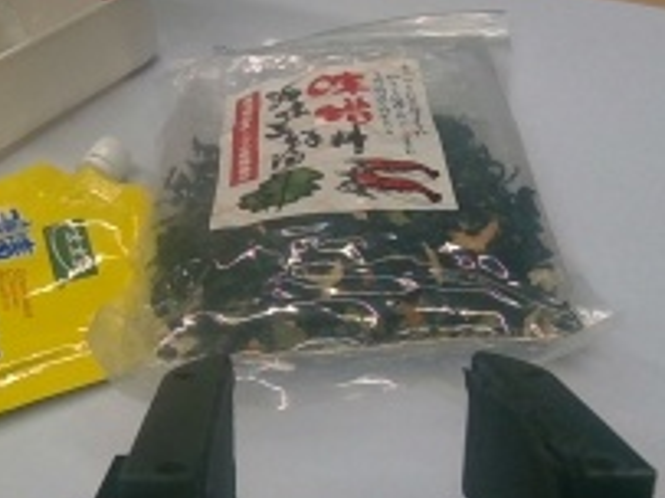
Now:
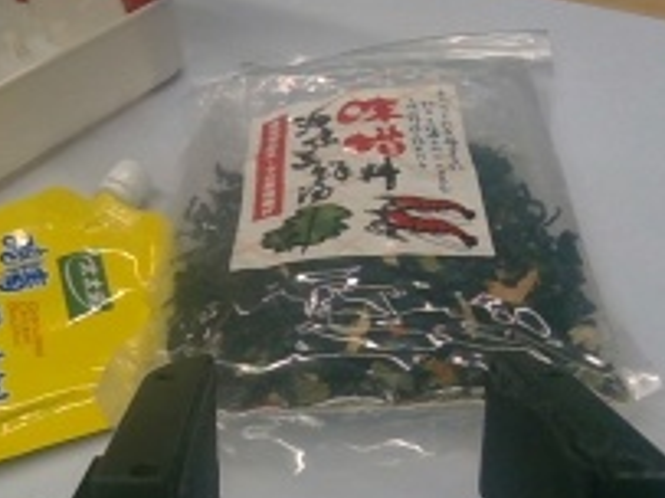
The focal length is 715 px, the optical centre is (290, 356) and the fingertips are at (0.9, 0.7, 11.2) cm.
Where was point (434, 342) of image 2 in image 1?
[403, 286]
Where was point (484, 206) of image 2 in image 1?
[447, 166]
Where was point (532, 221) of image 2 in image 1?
[492, 179]
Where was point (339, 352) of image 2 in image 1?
[314, 299]
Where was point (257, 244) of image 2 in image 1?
[234, 205]
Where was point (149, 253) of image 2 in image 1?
[131, 222]
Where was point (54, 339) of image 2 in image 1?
[41, 301]
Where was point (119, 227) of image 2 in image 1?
[101, 200]
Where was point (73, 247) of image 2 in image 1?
[57, 218]
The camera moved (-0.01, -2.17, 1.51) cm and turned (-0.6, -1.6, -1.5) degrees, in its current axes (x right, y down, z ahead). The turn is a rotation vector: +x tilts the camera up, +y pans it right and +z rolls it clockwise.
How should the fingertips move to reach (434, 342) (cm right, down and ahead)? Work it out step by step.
Same point in image 1: (403, 286)
Lens distortion: small
Corrected for the turn = (403, 286) rotated by (0.6, 1.6, 1.5) degrees = (426, 281)
Disparity in y = 281 - 342 = -61 px
Pixels from centre = 281 - 356 = -75 px
Depth = (focal length * move down - pixels from centre * move ahead) / disparity = (715 * (-2.17) - (-75) * 1.51) / (-61) = (-1551.55 - (-113.25)) / (-61) = -1438.3 / (-61) = 23.6 cm
Right of the camera = (x - centre x) * depth / focal length = (434 - 290) * 23.6 / 715 = 4.8 cm
Down from the camera = (y - centre y) * depth / focal length = (342 - 356) * 23.6 / 715 = -0.5 cm
From the fingertips = (right, down, depth) - fingertips = (4.8, -0.5, 23.6) - (0.9, 0.7, 11.2) = (3.9, -1.2, 12.4) cm
Between the fingers? no
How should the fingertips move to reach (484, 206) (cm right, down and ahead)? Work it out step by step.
Same point in image 1: (447, 166)
Lens distortion: small
Corrected for the turn = (447, 166) rotated by (0.6, 1.6, 1.5) degrees = (474, 161)
Disparity in y = 161 - 206 = -45 px
Pixels from centre = 161 - 356 = -195 px
Depth = (focal length * move down - pixels from centre * move ahead) / disparity = (715 * (-2.17) - (-195) * 1.51) / (-45) = (-1551.55 - (-294.45)) / (-45) = -1257.1 / (-45) = 27.9 cm
Right of the camera = (x - centre x) * depth / focal length = (484 - 290) * 27.9 / 715 = 7.6 cm
Down from the camera = (y - centre y) * depth / focal length = (206 - 356) * 27.9 / 715 = -5.9 cm
From the fingertips = (right, down, depth) - fingertips = (7.6, -5.9, 27.9) - (0.9, 0.7, 11.2) = (6.7, -6.6, 16.7) cm
Between the fingers? no
